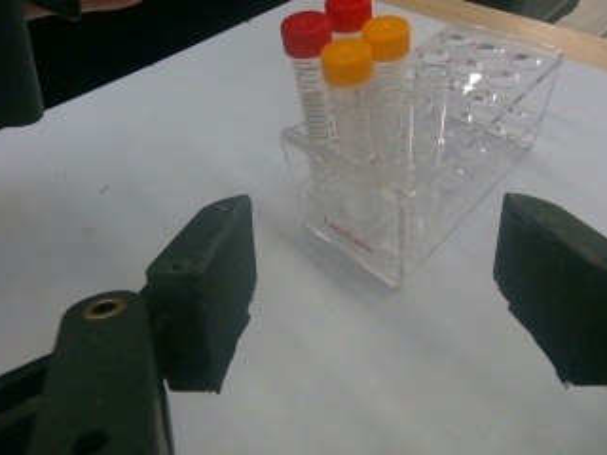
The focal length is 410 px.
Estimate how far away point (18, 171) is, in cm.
32.6
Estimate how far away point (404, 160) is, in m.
0.19
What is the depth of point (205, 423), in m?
0.19
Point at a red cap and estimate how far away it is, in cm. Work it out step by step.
Pixel: (306, 25)
Opposite edges: (281, 35), (331, 35)
Size in the image = 331 − 281 = 50 px
True size ≈ 2.0 cm
Distance from the camera = focal length × true size / size in the image = 410 × 2.0 / 50 = 16.4 cm
